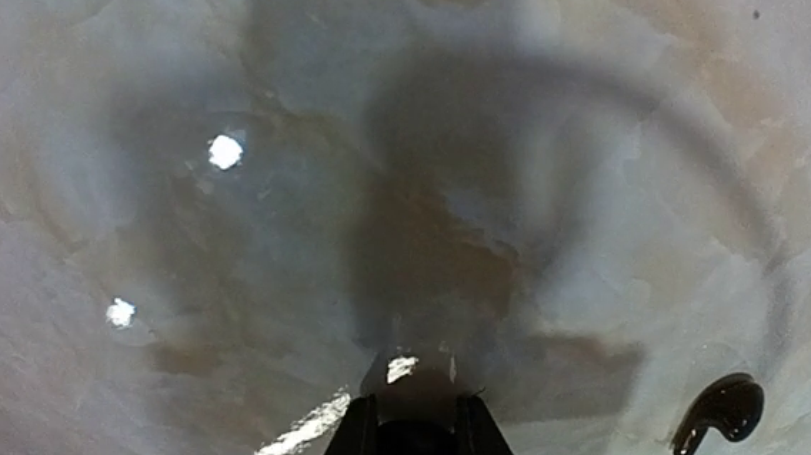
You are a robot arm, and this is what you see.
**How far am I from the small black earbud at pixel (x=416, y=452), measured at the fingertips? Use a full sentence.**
From the end effector fingertips to the small black earbud at pixel (x=416, y=452) it is 9 mm.

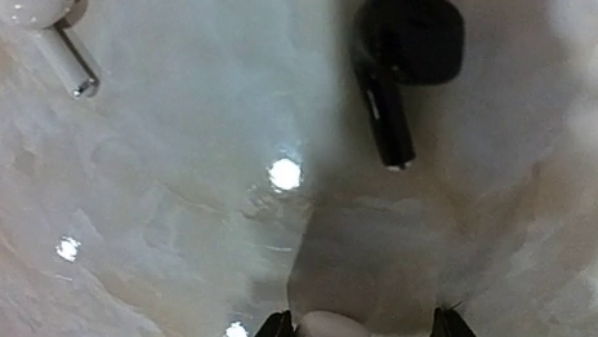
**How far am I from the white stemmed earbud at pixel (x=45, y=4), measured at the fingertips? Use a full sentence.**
From the end effector fingertips to the white stemmed earbud at pixel (x=45, y=4) it is 99 mm.

